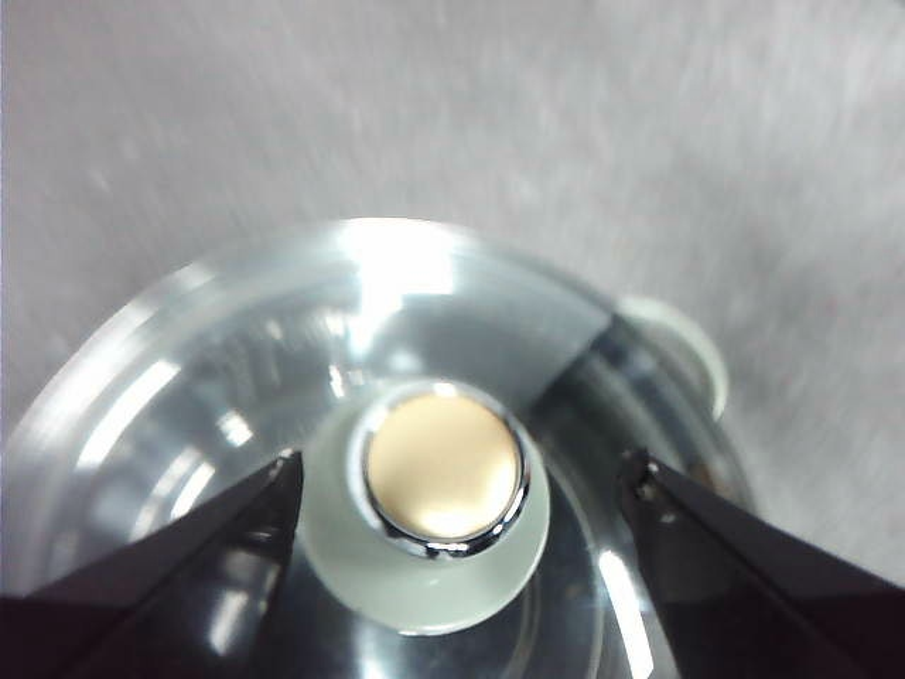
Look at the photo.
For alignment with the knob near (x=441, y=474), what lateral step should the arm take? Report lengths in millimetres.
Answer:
left by 5
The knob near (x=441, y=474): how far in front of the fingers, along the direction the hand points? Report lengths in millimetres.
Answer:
22
